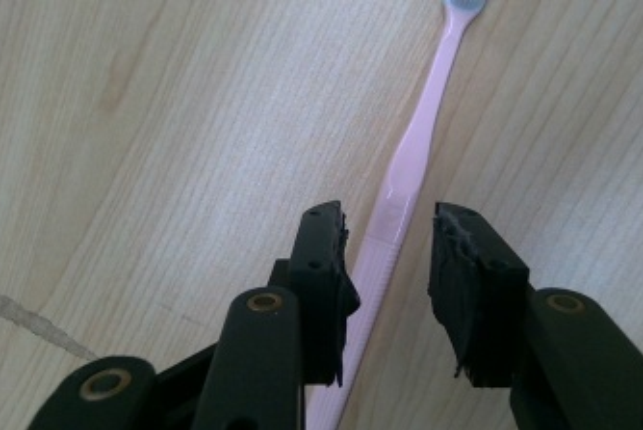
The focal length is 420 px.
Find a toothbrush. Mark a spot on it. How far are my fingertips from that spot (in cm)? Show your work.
Where the fingertips would meet: pixel (384, 239), depth ≈ 11.2 cm
Toothbrush: pixel (395, 201), depth ≈ 13.8 cm
Ahead = object depth - fingertip depth = 13.8 - 11.2 = 2.6 cm
Right of the fingertips ≈ 0.6 cm
Down from the fingertips ≈ -1.2 cm
Total distance = √(ahead² + right² + down²) = √(2.6² + 0.6² + (-1.2)²) = 2.9 cm
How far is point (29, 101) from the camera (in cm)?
14.3
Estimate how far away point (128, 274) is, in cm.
15.1
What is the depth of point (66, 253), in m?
0.15
